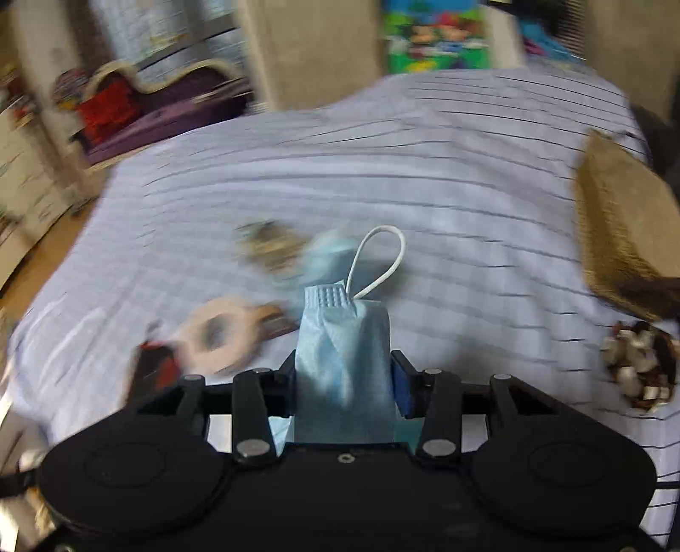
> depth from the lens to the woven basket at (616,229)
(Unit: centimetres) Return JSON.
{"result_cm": 21.8}
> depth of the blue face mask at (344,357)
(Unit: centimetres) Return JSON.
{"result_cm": 11.3}
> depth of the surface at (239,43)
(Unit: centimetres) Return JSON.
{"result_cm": 155.4}
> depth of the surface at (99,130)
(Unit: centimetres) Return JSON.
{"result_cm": 147.8}
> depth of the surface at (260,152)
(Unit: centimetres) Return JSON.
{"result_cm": 49.5}
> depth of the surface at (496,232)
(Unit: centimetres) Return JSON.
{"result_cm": 33.9}
